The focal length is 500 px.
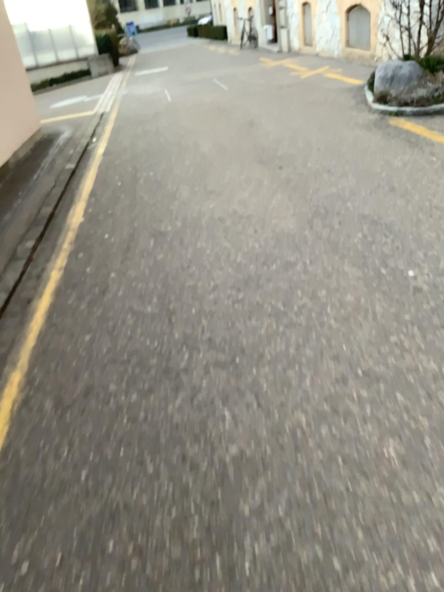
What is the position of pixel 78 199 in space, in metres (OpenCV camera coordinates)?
(-1.31, -0.84, 4.59)

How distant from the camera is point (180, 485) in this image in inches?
62.4

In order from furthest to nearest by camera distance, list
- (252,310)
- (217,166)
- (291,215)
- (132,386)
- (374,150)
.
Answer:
(217,166) > (374,150) > (291,215) > (252,310) > (132,386)

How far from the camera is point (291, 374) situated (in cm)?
197

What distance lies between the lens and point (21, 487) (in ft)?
5.50

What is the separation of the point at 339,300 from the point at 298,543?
1.27m

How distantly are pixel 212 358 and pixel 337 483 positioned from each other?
81cm

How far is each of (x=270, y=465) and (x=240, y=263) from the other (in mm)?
1484

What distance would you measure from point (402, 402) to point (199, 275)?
1.43 metres

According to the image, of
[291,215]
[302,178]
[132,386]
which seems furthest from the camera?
[302,178]

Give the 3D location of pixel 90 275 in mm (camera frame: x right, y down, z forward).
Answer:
(-814, -90, 3100)

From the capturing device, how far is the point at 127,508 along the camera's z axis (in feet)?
5.05

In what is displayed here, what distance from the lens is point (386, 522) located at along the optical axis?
1.37 m

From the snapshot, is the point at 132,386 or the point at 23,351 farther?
the point at 23,351

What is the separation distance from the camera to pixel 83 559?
142 centimetres

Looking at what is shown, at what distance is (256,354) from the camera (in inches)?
83.6

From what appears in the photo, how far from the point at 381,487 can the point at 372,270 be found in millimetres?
1353

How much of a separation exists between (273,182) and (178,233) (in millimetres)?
1072

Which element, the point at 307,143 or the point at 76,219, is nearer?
the point at 76,219

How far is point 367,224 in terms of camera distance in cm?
310

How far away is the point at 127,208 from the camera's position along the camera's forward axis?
164 inches

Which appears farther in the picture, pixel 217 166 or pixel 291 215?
pixel 217 166

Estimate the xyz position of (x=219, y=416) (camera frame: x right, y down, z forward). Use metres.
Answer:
(0.00, 0.47, 1.83)
